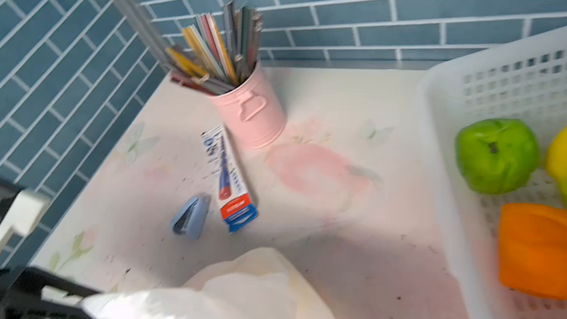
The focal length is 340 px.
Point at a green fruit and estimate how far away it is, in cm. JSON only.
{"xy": [498, 154], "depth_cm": 31.3}
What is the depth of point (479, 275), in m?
0.239
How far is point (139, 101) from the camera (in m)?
0.841
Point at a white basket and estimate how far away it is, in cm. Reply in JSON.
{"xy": [512, 87], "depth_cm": 33.1}
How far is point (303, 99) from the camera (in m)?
0.553
